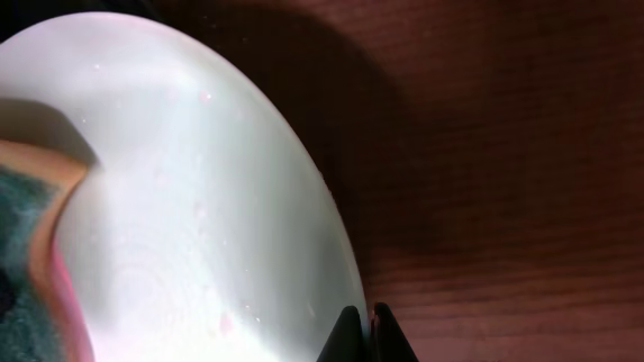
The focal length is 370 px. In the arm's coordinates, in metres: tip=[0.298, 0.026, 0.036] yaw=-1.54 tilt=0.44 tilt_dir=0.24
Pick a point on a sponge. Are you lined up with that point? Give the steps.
Sponge: at (23, 280)
Spot straight below the gripper: (368, 291)
Gap right in the picture ≈ -0.120 m
Gap up in the picture ≈ 0.006 m
Picture right, in the arm's axes = (cos(yaw), sin(yaw)) = (cos(-1.54), sin(-1.54)) = (0.031, -1.000)
Picture up, in the arm's axes = (-sin(yaw), cos(yaw)) = (1.000, 0.031)
Move = gap right × picture right + gap up × picture up = -0.120 × (0.031, -1.000) + 0.006 × (1.000, 0.031) = (0.002, 0.120) m
New position = tip + move = (0.298, 0.026) + (0.002, 0.120) = (0.300, 0.146) m
Length of the move = √(0.002² + 0.120²) = 0.120 m
Lined up (within 0.02 m)? 0.120 ≥ 0.02, so no
